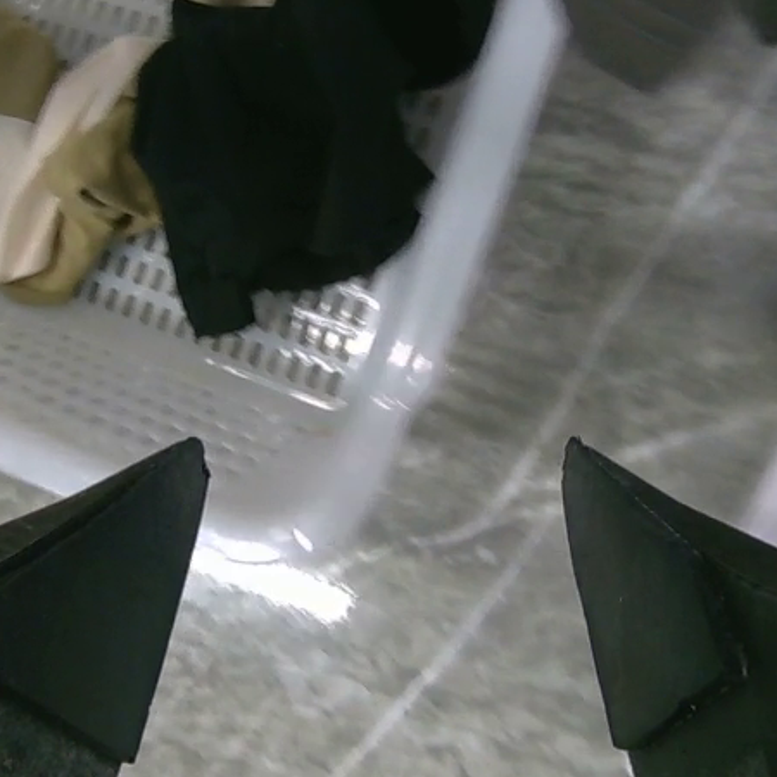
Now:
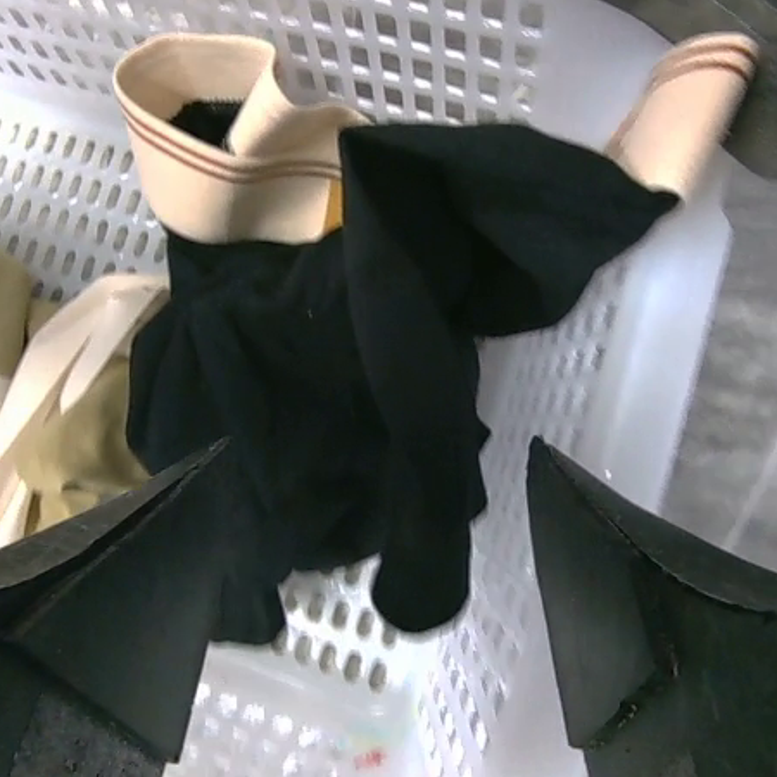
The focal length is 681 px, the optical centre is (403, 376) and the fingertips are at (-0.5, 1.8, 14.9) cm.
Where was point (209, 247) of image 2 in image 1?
[205, 7]
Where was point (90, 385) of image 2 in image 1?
[102, 116]
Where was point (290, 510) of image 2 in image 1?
[260, 218]
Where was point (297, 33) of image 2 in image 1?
out of view
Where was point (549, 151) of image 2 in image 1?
out of view
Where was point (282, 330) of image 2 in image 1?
[257, 59]
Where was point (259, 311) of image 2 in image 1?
[240, 42]
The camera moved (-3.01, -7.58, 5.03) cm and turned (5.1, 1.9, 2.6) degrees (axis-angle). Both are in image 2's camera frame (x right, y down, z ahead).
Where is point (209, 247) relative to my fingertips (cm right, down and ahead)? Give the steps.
In image 1: (205, 7)
Lens distortion: small
Without the rotation = (205, 7) rotated by (-5.1, -1.9, -2.6) degrees = (174, 88)
Parallax in y = 88 − 247 = -159 px
Pixels from centre = 88 − 376 = -288 px
Depth = (focal length × move down − pixels from centre × move ahead) / parallax = (681 × (-7.58) − (-288) × 5.03) / (-159) = (-5161.98 − (-1448.64)) / (-159) = -3713.34 / (-159) = 23.4 cm
Right of the camera = (x − centre x) × depth / focal length = (209 − 403) × 23.4 / 681 = -6.7 cm
Down from the camera = (y − centre y) × depth / focal length = (247 − 376) × 23.4 / 681 = -4.4 cm
Offset = (right, down, depth) − fingertips = (-6.7, -4.4, 23.4) − (-0.5, 1.8, 14.9) = (-6.2, -6.2, 8.5) cm
Between the fingers? no
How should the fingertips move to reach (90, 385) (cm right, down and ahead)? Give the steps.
In image 1: (102, 116)
Lens distortion: small
Without the rotation = (102, 116) rotated by (-5.1, -1.9, -2.6) degrees = (74, 194)
Parallax in y = 194 − 385 = -191 px
Pixels from centre = 194 − 376 = -182 px
Depth = (focal length × move down − pixels from centre × move ahead) / parallax = (681 × (-7.58) − (-182) × 5.03) / (-191) = (-5161.98 − (-915.46)) / (-191) = -4246.52 / (-191) = 22.2 cm
Right of the camera = (x − centre x) × depth / focal length = (90 − 403) × 22.2 / 681 = -10.2 cm
Down from the camera = (y − centre y) × depth / focal length = (385 − 376) × 22.2 / 681 = 0.3 cm
Offset = (right, down, depth) − fingertips = (-10.2, 0.3, 22.2) − (-0.5, 1.8, 14.9) = (-9.7, -1.5, 7.3) cm
Between the fingers? no
